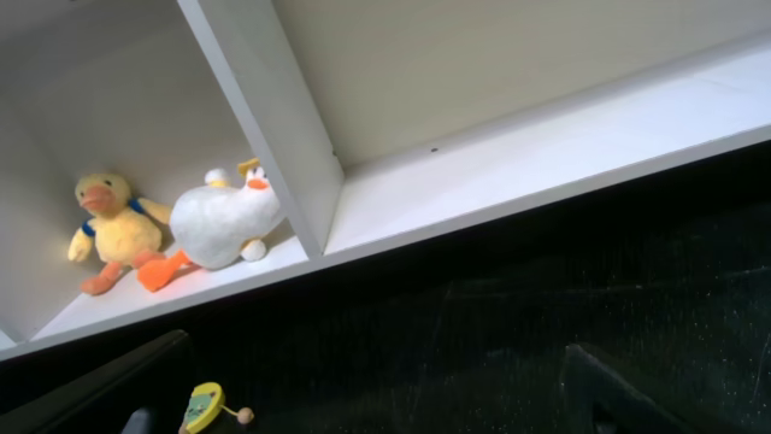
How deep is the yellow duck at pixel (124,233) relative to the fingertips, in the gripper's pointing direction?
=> 11.4 in.
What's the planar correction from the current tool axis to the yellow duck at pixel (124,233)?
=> 11.3 in left; 5.5 in down.
